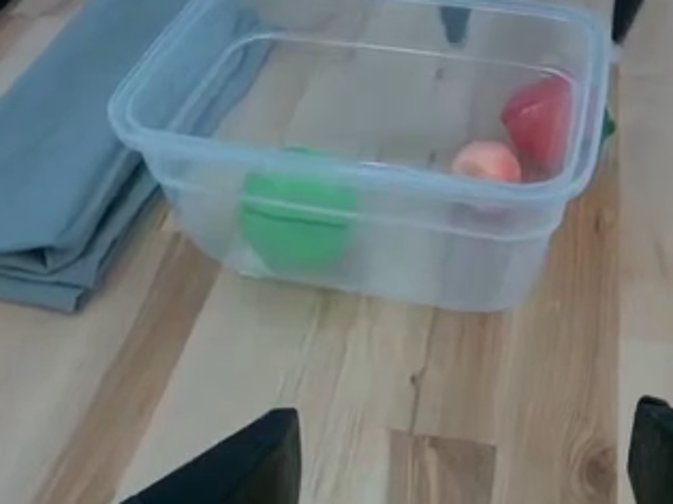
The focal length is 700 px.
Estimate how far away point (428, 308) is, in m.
0.30
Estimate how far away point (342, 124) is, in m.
0.38
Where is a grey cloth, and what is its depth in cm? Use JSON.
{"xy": [7, 231], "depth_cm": 29.8}
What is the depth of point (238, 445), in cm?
9.0
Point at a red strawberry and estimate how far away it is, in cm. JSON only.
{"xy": [539, 105], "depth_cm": 31.2}
